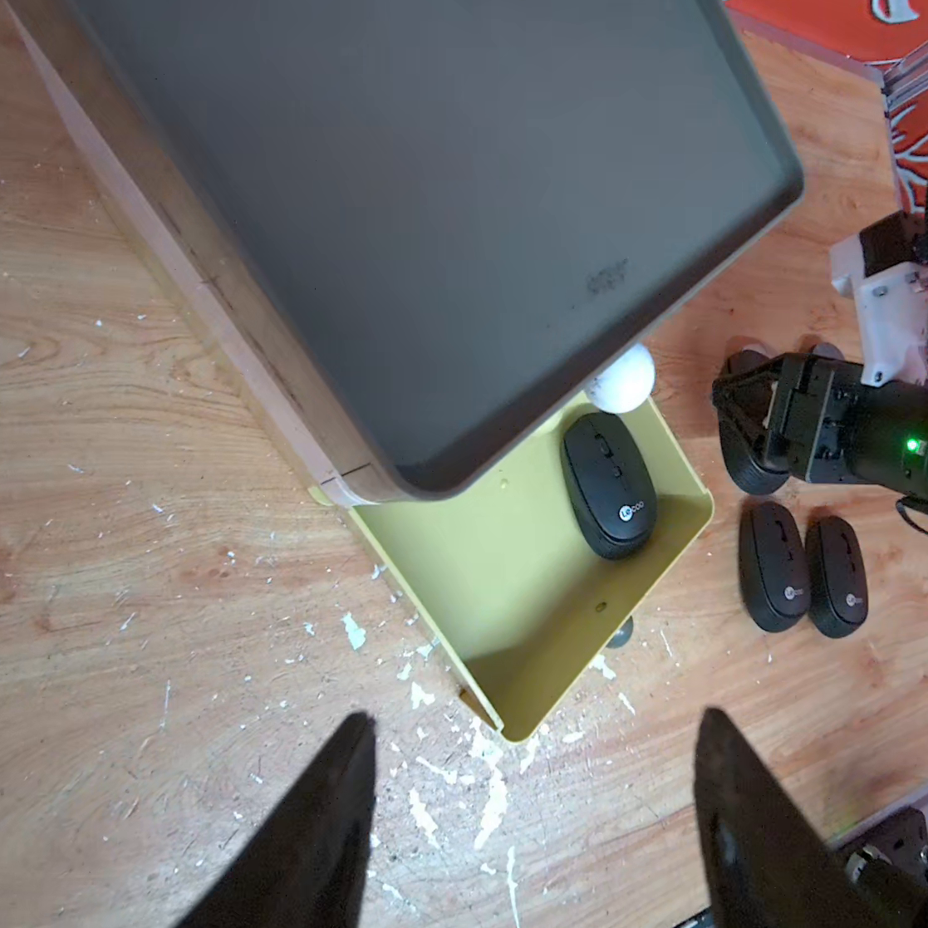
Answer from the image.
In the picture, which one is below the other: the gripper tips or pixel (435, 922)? pixel (435, 922)
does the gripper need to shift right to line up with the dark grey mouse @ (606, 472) yes
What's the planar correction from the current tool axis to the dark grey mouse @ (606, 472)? 5.1 cm to the right, then 11.9 cm down
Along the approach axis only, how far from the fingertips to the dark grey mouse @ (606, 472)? 27.6 cm
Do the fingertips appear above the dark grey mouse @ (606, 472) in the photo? no
